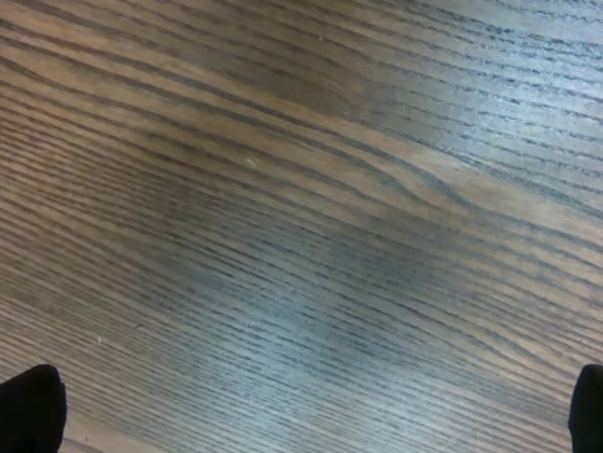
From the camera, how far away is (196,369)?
0.660 feet

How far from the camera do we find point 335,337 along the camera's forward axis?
0.610 feet

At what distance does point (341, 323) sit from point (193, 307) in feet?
0.194

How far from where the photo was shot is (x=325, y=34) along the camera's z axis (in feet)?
0.510

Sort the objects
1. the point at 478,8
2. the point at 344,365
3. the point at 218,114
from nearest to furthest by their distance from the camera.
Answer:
the point at 478,8 < the point at 218,114 < the point at 344,365

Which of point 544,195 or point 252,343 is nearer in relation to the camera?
point 544,195

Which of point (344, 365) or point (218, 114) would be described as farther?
point (344, 365)

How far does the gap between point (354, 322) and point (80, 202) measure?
11.6cm

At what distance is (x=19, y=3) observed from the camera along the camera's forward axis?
169 millimetres

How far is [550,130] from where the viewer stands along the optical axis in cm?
15.2

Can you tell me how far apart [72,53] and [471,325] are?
0.175m

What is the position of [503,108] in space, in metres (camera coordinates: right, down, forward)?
(0.065, -0.038, 0.153)

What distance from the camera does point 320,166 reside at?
0.168 m

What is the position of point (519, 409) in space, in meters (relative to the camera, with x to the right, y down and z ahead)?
(0.084, 0.070, 0.182)

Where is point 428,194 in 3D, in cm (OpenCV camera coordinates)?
(4.4, -1.1, 16.5)

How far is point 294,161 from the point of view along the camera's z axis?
0.169 meters

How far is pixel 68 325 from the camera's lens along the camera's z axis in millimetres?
205

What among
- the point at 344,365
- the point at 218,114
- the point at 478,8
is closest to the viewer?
the point at 478,8

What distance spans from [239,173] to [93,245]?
0.069 metres

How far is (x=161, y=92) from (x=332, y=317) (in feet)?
0.341

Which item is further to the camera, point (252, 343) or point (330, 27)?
point (252, 343)

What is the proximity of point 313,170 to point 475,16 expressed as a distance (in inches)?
2.80

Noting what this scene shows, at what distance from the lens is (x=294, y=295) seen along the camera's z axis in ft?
0.603
